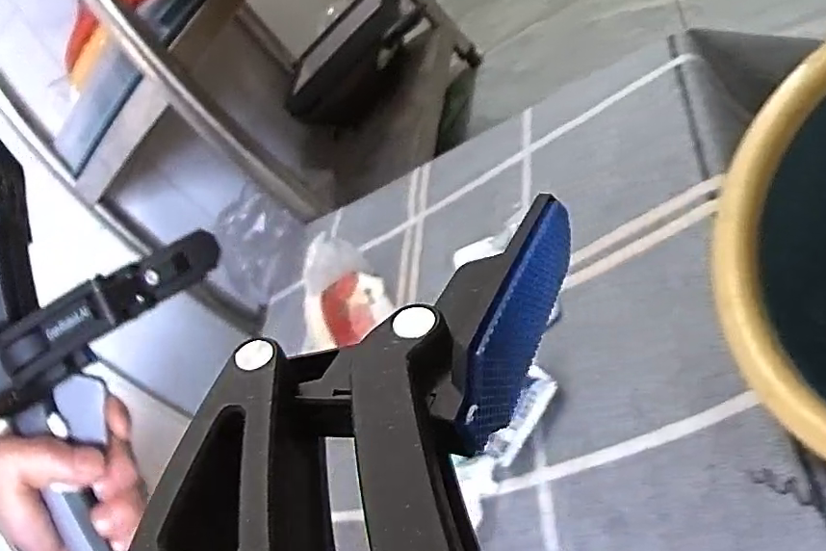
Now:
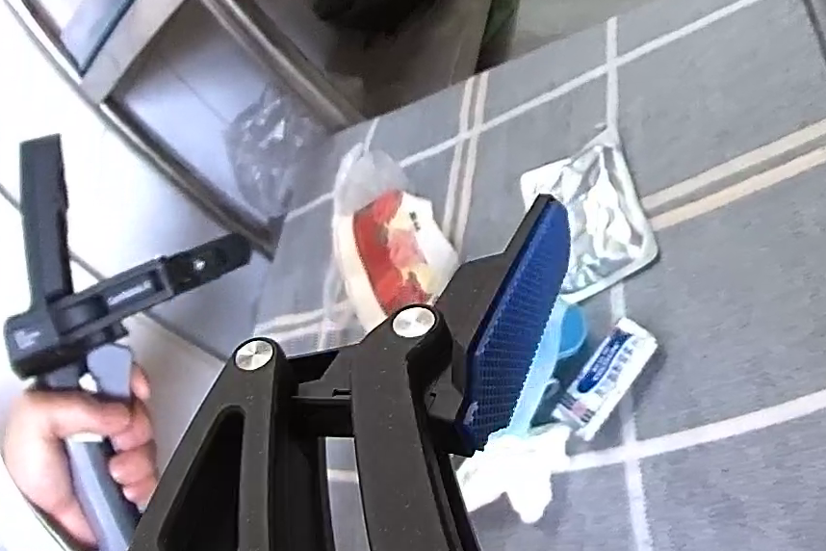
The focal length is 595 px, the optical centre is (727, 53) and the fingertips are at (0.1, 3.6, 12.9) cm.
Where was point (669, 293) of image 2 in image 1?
[567, 343]
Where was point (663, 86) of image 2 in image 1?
[566, 167]
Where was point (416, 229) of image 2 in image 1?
[371, 303]
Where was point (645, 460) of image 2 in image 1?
[552, 482]
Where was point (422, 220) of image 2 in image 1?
[375, 294]
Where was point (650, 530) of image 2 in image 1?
[558, 539]
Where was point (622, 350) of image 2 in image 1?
[529, 392]
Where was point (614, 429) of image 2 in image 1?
[529, 457]
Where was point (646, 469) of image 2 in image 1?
[553, 489]
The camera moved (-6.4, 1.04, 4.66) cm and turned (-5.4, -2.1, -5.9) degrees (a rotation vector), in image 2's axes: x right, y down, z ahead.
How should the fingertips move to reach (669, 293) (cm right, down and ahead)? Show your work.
In image 1: (567, 343)
Lens distortion: too large to triangulate
Depth ≈ 26.1 cm
Right of the camera ≈ -2.7 cm
Down from the camera ≈ 11.2 cm
From the fingertips = (right, down, depth) − fingertips = (-2.7, 11.2, 26.1) − (0.1, 3.6, 12.9) = (-2.8, 7.6, 13.2) cm
Between the fingers? no
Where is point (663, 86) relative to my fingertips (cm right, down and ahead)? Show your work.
In image 1: (566, 167)
Lens distortion: too large to triangulate
Depth ≈ 35.8 cm
Right of the camera = (x − centre x) × depth / focal length = (663 − 727) × 35.8 / 595 = -3.9 cm
Down from the camera = (y − centre y) × depth / focal length = (86 − 53) × 35.8 / 595 = 2.0 cm
From the fingertips = (right, down, depth) − fingertips = (-3.9, 2.0, 35.8) − (0.1, 3.6, 12.9) = (-4.0, -1.6, 22.9) cm
Between the fingers? no
